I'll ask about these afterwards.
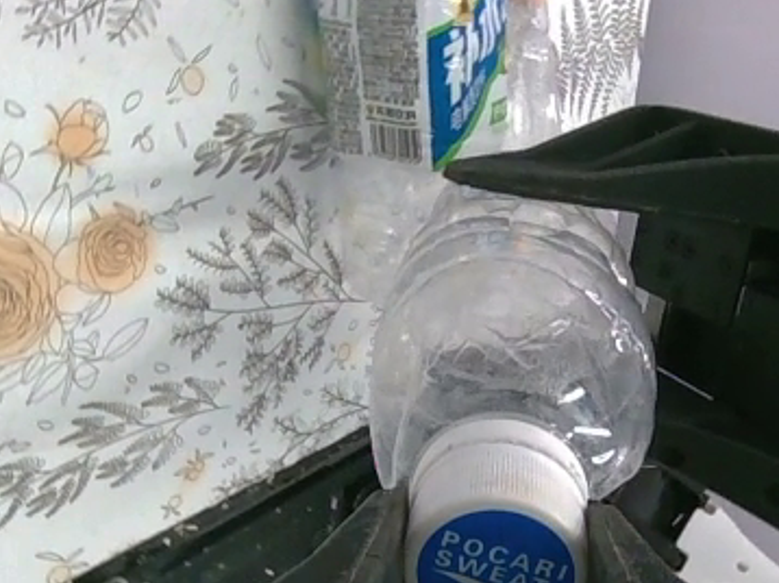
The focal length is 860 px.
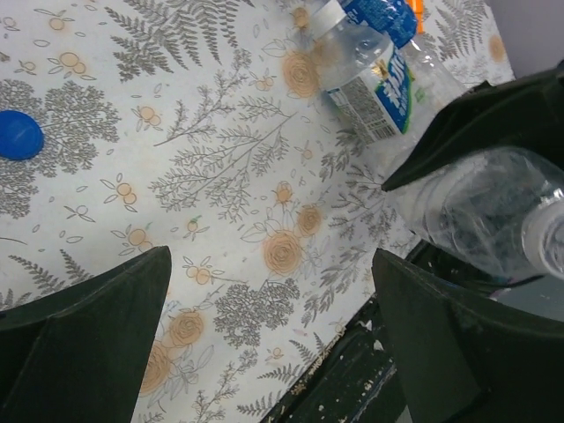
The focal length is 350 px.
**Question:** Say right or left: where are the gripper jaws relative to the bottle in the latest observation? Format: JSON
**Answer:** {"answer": "left"}

